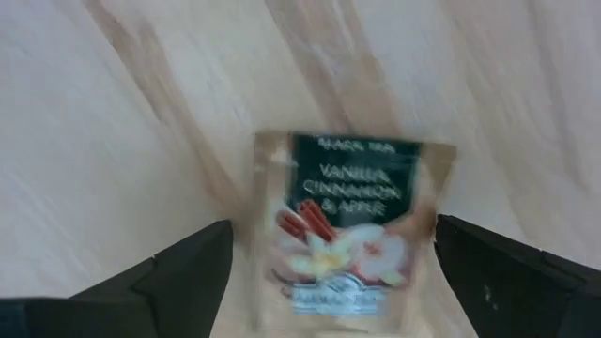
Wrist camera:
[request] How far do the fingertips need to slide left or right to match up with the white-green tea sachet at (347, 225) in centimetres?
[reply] right: 0.5 cm
